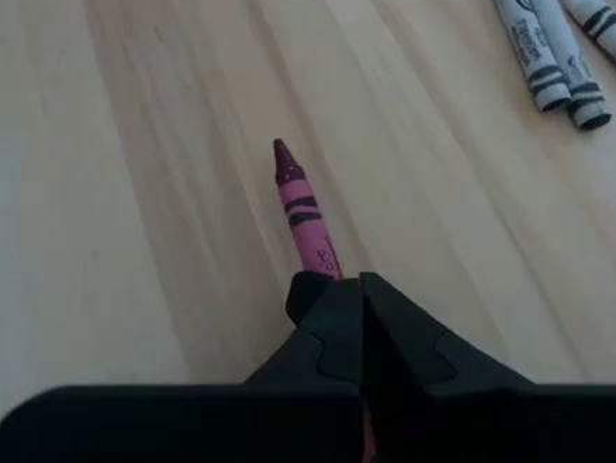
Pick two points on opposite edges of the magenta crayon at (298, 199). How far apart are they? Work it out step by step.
Actual size ≈ 3.5 cm
Opposite edges: (279, 140), (323, 274)
Size in the image = √((323 - 279)² + (274 - 140)²) = 141 px
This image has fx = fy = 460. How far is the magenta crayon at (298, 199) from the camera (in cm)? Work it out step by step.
Distance from the camera = focal length × actual size / size in the image = 460 × 3.5 / 141 = 11.4 cm
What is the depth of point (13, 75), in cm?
12.3
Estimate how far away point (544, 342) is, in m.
0.103
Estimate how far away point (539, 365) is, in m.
0.101
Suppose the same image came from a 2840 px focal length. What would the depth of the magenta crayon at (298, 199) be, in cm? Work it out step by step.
Distance from the camera = focal length × actual size / size in the image = 2840 × 3.5 / 141 = 70.5 cm
